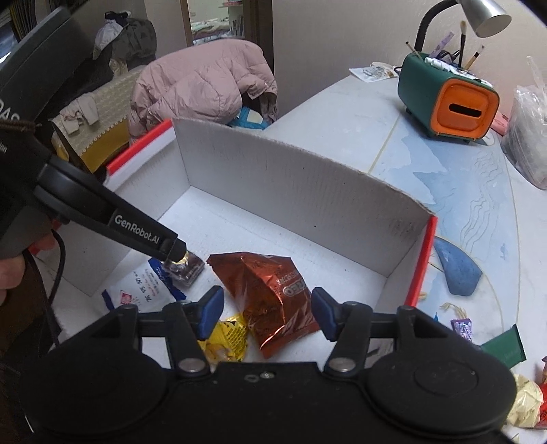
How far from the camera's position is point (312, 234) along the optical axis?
0.265 metres

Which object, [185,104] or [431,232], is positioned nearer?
[431,232]

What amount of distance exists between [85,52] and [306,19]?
6.266ft

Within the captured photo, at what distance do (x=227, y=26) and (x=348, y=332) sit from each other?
358.1 centimetres

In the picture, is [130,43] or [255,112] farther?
[130,43]

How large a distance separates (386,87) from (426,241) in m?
0.584

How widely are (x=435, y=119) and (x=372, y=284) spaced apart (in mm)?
345

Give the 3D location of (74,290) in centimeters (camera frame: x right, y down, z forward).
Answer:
(-20.3, 6.0, 20.4)

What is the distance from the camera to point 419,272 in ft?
0.455

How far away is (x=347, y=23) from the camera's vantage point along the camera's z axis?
0.677 metres

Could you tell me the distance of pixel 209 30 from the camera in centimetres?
239.0

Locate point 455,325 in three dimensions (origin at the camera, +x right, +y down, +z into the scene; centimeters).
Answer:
(20.1, 10.0, 20.6)

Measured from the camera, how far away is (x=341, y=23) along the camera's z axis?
2.259ft

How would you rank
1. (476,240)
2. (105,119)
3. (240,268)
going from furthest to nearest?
(105,119) → (476,240) → (240,268)

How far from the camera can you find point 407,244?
196 mm

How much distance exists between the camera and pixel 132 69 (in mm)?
1248

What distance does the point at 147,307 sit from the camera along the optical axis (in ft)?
0.708

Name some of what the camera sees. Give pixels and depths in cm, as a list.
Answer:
- jacket (202, 85): 70.7 cm
- Oreo packet (274, 294): 17.7 cm
